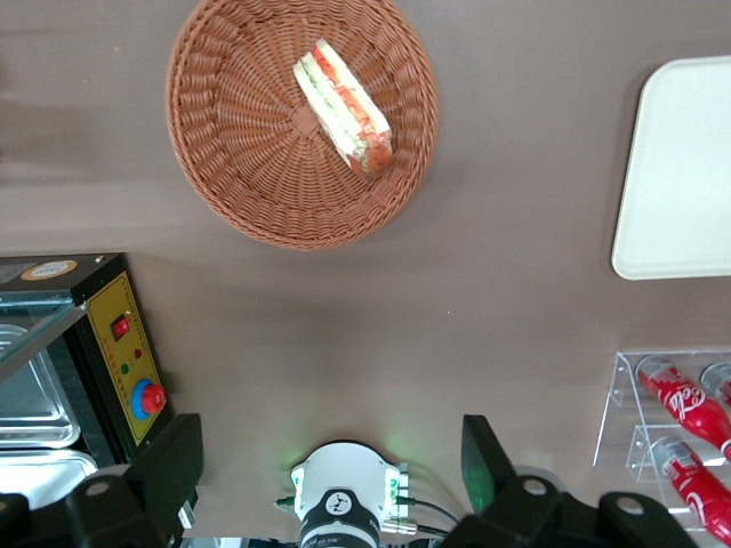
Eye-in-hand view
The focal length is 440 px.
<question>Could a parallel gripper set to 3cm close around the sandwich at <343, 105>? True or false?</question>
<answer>False.</answer>
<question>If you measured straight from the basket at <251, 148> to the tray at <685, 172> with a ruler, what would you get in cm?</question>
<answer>52.8cm.</answer>
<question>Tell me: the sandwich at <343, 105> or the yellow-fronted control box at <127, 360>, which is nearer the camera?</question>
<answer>The sandwich.</answer>
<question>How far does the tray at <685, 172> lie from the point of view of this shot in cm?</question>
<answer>53.8cm.</answer>
